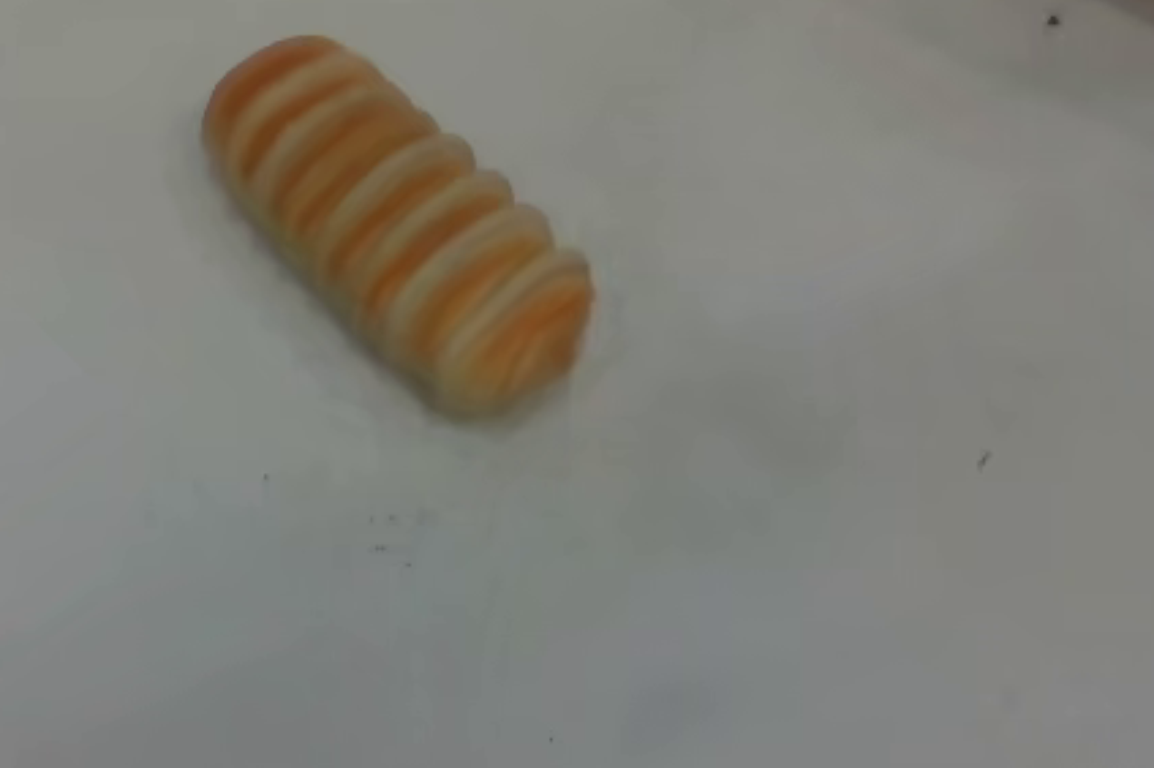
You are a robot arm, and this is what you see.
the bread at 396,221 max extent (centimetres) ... 13.0
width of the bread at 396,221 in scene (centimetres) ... 5.9
